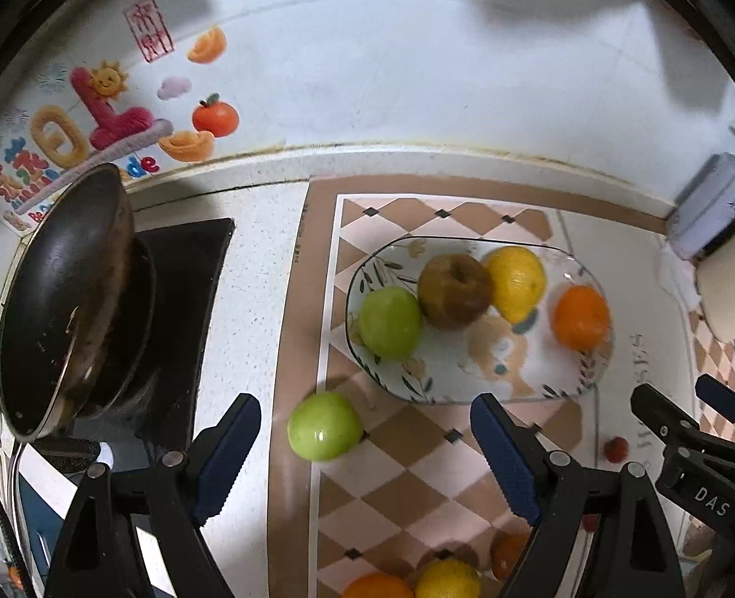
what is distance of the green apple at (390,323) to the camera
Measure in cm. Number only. 22.9
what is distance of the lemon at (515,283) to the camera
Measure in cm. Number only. 23.1
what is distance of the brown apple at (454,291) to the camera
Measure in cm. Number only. 23.1
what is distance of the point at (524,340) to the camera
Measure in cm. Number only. 26.6
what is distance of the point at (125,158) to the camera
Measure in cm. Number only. 30.3
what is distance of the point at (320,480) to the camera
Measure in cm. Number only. 23.3
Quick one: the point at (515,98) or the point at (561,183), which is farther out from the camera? point at (561,183)
